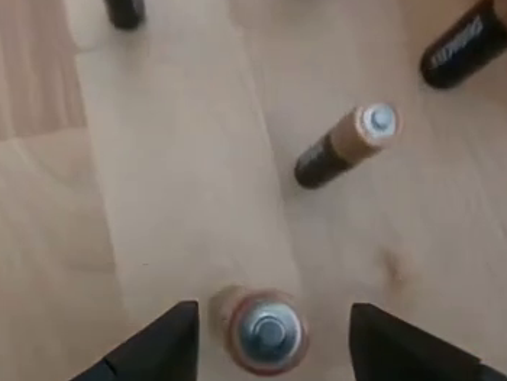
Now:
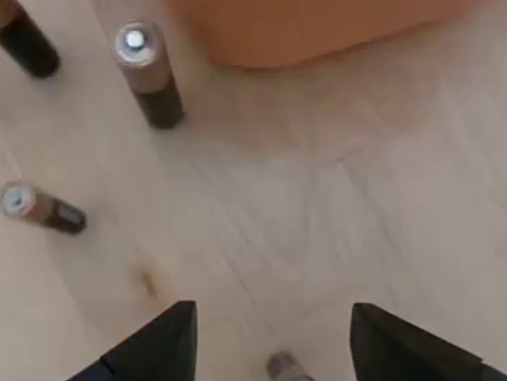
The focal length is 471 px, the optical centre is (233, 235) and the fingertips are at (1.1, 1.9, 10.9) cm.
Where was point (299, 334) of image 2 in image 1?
out of view
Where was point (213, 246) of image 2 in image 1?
[472, 242]
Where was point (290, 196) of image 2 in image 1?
out of view
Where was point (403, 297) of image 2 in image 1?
out of view
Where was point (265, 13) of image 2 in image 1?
out of view
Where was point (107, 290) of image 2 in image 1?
[341, 268]
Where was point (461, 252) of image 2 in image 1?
out of view
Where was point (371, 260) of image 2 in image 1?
out of view
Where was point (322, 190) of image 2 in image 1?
out of view
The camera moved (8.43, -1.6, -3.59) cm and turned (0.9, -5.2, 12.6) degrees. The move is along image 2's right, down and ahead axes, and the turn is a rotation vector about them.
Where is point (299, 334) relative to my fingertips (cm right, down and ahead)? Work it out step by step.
In image 1: out of view, so can't triangulate
Depth by eye ≈ 15.7 cm
Right of the camera = (x - centre x) · depth / focal length = (299 - 233) · 15.7 / 471 = 2.2 cm
Down from the camera = (y - centre y) · depth / focal length = (334 - 235) · 15.7 / 471 = 3.3 cm
Offset = (right, down, depth) - fingertips = (2.2, 3.3, 15.7) - (1.1, 1.9, 10.9) = (1.1, 1.4, 4.8) cm
If I closed now, would that point be between the fingertips? no
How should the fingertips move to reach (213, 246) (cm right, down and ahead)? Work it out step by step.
In image 1: (472, 242)
Lens distortion: small
With the camera's turn undone = (472, 242) rotated by (-0.9, 5.2, -12.6) degrees = (524, 190)
Disparity in x = 524 - 213 = 311 px
Pixels from centre = 524 - 233 = 291 px
Depth = (focal length · move right - pixels from centre · move ahead) / disparity = (471 · 8.43 - 291 · (-3.59)) / 311 = (3970.53 - (-1044.69)) / 311 = 5015.22 / 311 = 16.1 cm
Right of the camera = (x - centre x) · depth / focal length = (213 - 233) · 16.1 / 471 = -0.7 cm
Down from the camera = (y - centre y) · depth / focal length = (246 - 235) · 16.1 / 471 = 0.4 cm
Offset = (right, down, depth) - fingertips = (-0.7, 0.4, 16.1) - (1.1, 1.9, 10.9) = (-1.8, -1.5, 5.2) cm
If I closed now, would that point be between the fingertips? no
